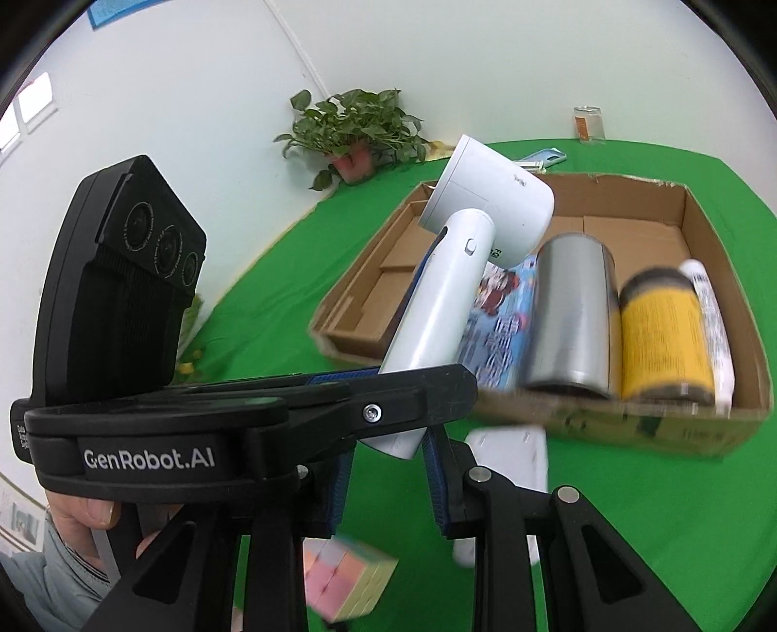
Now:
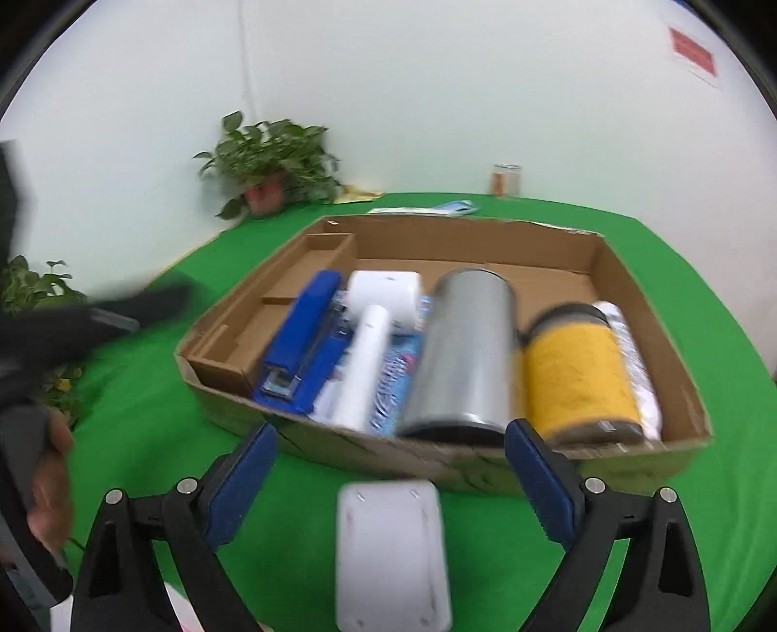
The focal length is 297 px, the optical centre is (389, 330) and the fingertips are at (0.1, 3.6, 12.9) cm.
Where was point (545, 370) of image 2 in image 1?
[637, 332]
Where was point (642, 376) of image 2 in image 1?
[721, 338]
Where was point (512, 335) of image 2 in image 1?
[609, 298]
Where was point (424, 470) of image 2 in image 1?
[535, 417]
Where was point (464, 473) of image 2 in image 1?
[566, 422]
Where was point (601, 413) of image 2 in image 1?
[681, 376]
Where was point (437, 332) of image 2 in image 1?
[544, 295]
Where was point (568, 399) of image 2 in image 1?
[655, 361]
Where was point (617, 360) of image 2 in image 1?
[697, 326]
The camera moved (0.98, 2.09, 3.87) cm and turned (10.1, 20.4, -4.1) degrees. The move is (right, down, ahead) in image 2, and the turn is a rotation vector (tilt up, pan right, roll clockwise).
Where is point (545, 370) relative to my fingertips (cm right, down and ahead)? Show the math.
In image 1: (637, 332)
Lens distortion: too large to triangulate
Estimated depth ~ 19.5 cm
Right of the camera ~ 11.4 cm
Down from the camera ~ 2.9 cm
From the fingertips = (right, down, depth) - fingertips = (11.4, 2.9, 19.5) - (0.1, 3.6, 12.9) = (11.3, -0.7, 6.6) cm
If I closed now, would that point be between the fingertips? no
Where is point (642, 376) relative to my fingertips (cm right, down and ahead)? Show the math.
In image 1: (721, 338)
Lens distortion: too large to triangulate
Estimated depth ~ 19.3 cm
Right of the camera ~ 22.8 cm
Down from the camera ~ 4.1 cm
From the fingertips = (right, down, depth) - fingertips = (22.8, 4.1, 19.3) - (0.1, 3.6, 12.9) = (22.7, 0.5, 6.4) cm
If I closed now, would that point be between the fingertips? no
